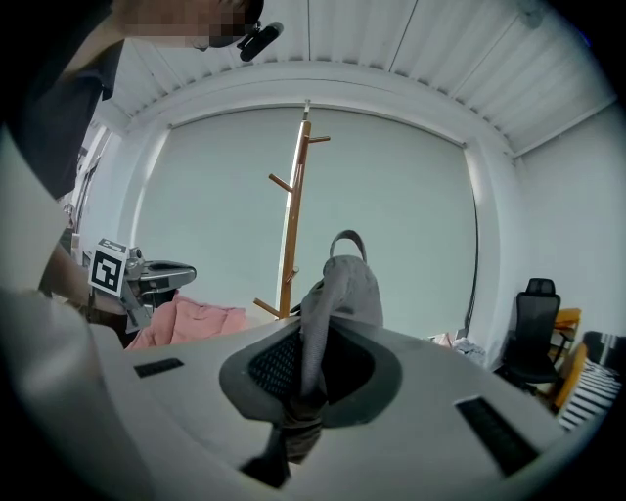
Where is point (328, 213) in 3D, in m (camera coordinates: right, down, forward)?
(0.102, -0.234, 1.051)

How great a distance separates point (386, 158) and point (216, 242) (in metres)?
1.575

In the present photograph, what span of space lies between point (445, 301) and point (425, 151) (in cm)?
146.4

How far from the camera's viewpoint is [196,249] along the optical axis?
1024 millimetres

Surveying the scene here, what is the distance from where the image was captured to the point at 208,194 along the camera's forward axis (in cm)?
106.6

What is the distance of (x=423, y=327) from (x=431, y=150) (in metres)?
1.720

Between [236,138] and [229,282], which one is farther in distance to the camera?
[236,138]

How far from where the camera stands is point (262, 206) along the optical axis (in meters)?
1.051

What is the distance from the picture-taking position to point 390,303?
40.02 inches

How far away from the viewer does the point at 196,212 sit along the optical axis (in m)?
1.052

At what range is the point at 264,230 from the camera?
1.034m

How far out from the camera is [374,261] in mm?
1034

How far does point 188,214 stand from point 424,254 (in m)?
2.041

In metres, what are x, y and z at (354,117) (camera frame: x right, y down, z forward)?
(0.388, -1.232, 1.131)

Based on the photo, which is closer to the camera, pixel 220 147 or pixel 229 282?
pixel 229 282

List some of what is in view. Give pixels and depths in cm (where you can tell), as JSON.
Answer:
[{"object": "cloth", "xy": [343, 284]}, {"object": "stand", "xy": [291, 226], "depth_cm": 45.3}]

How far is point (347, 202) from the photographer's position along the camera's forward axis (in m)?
1.061
